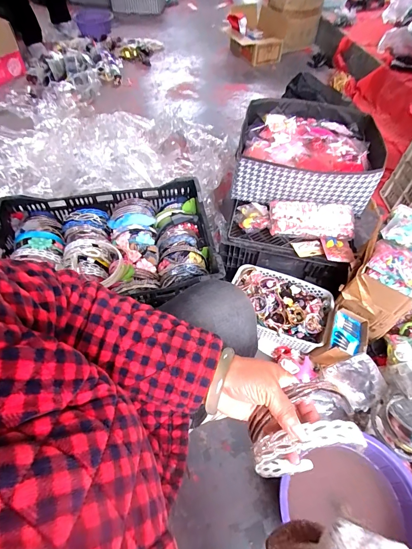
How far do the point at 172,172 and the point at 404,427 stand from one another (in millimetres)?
1198

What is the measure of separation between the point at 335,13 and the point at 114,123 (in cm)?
199.8

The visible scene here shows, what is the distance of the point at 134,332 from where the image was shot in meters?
0.326

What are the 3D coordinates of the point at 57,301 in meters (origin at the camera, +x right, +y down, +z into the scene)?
(-0.148, 0.027, 0.300)

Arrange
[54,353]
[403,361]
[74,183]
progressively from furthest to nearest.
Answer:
[74,183]
[403,361]
[54,353]

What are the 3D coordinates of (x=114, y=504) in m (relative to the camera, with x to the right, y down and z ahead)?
(-0.056, 0.140, 0.183)

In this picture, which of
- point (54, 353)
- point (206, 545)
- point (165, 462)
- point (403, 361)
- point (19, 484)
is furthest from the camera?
point (403, 361)

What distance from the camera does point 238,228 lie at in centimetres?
92.6

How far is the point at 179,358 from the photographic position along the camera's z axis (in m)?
0.322

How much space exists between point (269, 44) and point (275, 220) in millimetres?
1770

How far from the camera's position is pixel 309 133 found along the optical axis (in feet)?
2.999

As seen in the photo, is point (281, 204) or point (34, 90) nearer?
point (281, 204)

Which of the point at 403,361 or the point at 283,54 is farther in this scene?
the point at 283,54

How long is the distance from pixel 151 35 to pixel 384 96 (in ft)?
5.733

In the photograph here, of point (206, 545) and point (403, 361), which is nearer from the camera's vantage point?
point (206, 545)

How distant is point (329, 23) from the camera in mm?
2052

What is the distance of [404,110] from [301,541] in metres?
1.885

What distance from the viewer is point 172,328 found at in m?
0.344

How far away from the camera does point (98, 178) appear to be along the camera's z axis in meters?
1.159

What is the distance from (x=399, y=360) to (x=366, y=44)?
2.052 metres

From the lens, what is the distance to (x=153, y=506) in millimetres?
215

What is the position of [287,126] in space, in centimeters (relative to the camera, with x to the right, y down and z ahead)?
(24.9, -45.5, 92.2)

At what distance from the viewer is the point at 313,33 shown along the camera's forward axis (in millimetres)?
2208
